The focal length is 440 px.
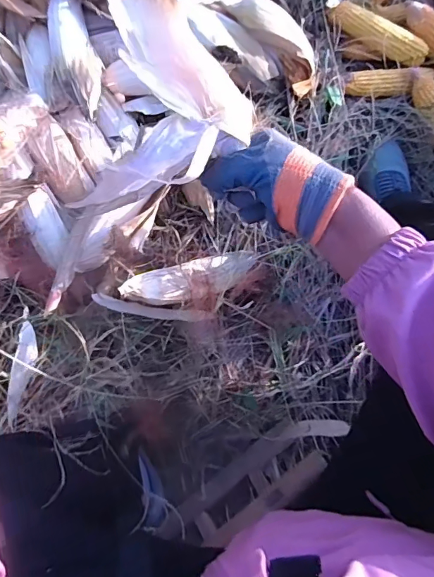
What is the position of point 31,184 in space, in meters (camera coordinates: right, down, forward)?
(-0.272, -0.154, 0.623)

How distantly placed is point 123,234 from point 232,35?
36.7 cm

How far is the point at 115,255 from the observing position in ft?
2.012

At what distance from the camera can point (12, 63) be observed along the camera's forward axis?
25.95 inches

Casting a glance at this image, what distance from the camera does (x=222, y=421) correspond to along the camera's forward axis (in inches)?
26.51

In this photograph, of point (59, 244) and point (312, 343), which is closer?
point (59, 244)

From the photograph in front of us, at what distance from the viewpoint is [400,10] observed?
0.761 m

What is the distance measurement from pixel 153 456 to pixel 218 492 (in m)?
0.105

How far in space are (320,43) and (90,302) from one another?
605 millimetres

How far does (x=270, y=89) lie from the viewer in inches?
27.72

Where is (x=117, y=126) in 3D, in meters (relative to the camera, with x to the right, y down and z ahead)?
(-0.162, -0.264, 0.681)

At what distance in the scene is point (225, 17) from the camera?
66.1 centimetres

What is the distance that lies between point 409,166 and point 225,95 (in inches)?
22.43

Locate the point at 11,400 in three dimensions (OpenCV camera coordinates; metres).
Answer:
(-0.249, 0.131, 0.550)

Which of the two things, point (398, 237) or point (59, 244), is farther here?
point (59, 244)

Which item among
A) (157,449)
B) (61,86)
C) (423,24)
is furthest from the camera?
(423,24)

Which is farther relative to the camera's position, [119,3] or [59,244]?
[59,244]

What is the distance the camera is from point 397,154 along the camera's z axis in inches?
30.78

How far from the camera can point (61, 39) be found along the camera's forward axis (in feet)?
2.026

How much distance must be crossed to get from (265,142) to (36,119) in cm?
19.3

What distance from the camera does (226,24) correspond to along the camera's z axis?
0.657 metres

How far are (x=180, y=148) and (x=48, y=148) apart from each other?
0.371m

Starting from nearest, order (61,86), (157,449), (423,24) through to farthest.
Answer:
(61,86), (157,449), (423,24)
